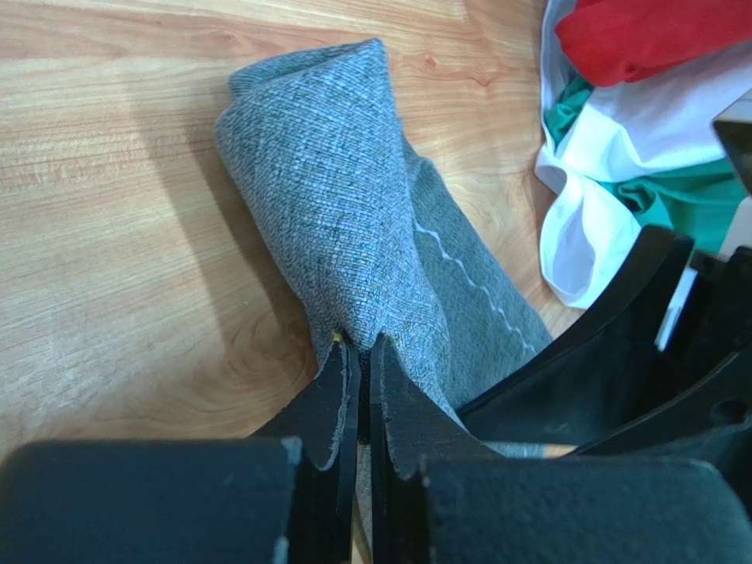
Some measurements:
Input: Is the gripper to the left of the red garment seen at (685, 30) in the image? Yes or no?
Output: Yes.
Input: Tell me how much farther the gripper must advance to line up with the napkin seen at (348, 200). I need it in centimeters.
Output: I'd say 2.8 centimeters.
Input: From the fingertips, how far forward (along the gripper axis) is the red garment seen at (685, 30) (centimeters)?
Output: Around 26.5 centimeters to go.
